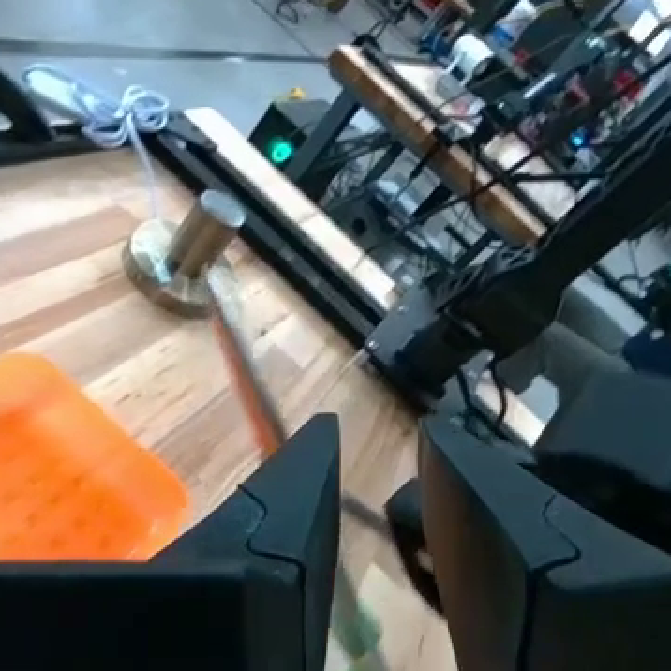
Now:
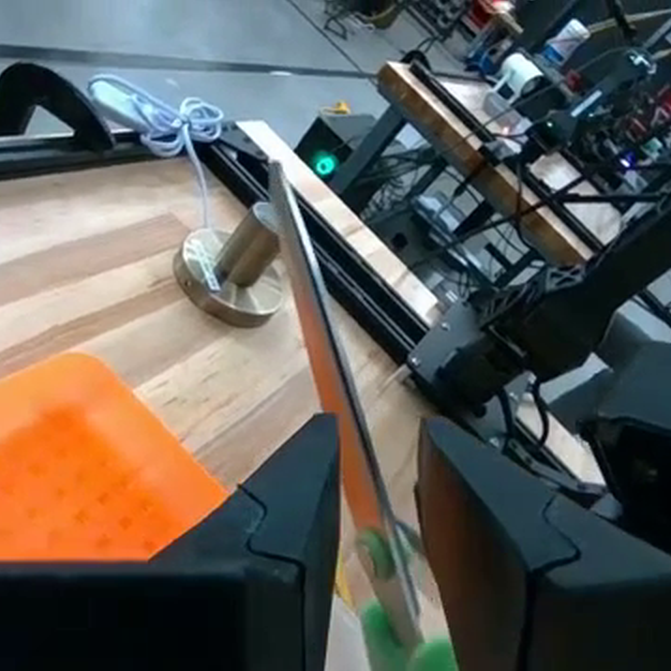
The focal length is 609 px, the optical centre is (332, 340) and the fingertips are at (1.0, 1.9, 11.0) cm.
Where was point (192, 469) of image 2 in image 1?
[150, 465]
